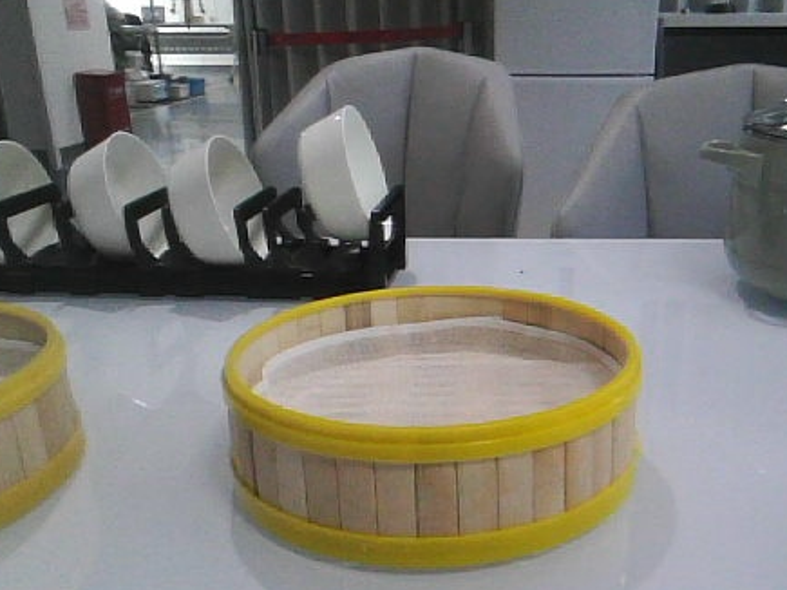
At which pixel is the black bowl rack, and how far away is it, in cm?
(33, 250), 85.4 cm
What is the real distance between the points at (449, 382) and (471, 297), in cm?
7.2
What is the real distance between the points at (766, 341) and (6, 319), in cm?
52.6
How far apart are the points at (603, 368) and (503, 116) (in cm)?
105.9
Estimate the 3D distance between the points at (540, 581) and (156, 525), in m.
0.195
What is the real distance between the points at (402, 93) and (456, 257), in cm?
79.9
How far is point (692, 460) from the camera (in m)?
0.502
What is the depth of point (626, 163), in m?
1.067
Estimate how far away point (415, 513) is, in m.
0.390
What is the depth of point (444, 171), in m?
1.536
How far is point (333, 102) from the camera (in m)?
1.577
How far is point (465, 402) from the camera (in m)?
0.500
